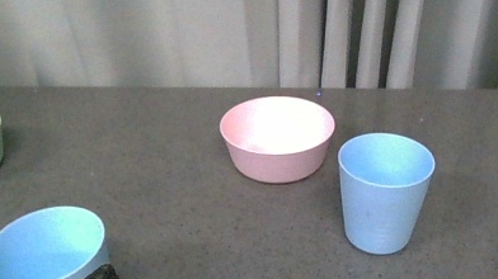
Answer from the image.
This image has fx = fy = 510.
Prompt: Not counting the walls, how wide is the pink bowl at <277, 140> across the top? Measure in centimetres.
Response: 12cm

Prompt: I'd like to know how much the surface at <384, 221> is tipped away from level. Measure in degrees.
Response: 82°

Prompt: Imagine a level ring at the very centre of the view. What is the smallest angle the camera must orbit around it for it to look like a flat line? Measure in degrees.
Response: 29°

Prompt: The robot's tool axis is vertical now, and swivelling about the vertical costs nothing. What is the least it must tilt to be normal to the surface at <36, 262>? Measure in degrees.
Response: 81°

